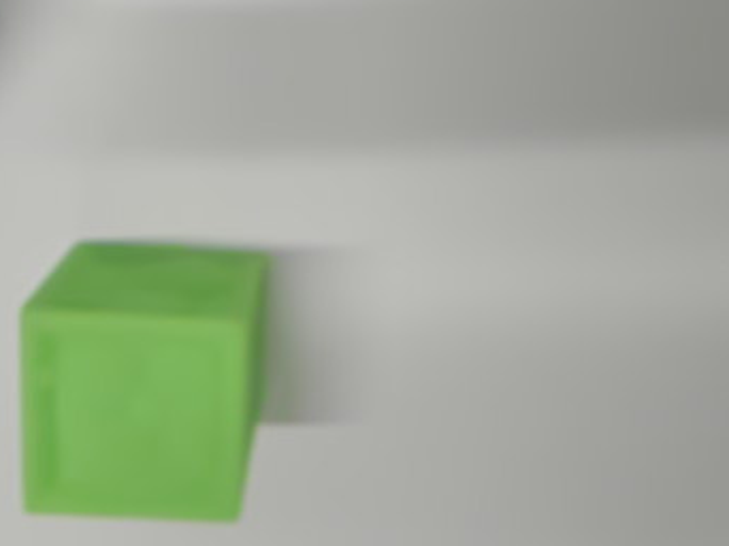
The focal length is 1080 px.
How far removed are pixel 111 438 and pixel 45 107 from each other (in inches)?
3.64

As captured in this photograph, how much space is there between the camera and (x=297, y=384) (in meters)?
0.318

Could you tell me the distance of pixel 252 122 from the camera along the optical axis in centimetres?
29.4

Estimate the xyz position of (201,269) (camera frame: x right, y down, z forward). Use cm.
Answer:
(-4.4, -0.1, 29.4)

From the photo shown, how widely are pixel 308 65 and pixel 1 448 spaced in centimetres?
14.7

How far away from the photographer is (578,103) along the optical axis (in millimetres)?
291

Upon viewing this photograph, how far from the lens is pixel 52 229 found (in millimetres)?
304

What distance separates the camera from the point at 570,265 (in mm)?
306

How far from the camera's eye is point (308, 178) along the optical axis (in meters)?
0.298

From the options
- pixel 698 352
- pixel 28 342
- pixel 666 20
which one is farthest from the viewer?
pixel 698 352

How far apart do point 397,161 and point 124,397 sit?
96 mm

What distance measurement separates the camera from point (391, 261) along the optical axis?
1.003 ft

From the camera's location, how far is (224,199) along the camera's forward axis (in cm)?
30.1

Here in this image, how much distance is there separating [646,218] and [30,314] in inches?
6.52

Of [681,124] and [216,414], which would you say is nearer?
[216,414]

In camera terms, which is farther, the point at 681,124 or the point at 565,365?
the point at 565,365

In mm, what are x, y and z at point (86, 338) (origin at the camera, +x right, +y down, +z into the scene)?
(-66, 15, 260)

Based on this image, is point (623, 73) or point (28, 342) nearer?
point (28, 342)

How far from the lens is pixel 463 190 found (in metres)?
0.299

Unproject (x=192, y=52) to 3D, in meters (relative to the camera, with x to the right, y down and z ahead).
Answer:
(-0.046, -0.059, 0.288)

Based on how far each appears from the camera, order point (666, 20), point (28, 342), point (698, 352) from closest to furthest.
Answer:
point (28, 342) < point (666, 20) < point (698, 352)

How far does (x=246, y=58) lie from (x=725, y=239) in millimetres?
142

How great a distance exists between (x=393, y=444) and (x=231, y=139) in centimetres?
10.3
